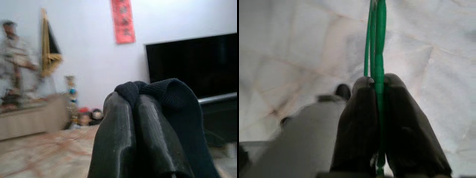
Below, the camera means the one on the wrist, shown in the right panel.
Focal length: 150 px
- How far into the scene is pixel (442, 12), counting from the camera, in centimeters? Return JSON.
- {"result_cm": 60.6}
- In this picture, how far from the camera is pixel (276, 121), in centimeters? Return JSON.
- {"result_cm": 59.3}
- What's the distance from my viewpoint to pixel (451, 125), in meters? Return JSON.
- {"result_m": 0.609}
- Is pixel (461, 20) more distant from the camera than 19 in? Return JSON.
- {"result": true}
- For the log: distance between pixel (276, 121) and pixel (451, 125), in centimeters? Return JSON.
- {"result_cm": 71.1}
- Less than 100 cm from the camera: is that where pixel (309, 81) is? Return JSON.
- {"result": true}
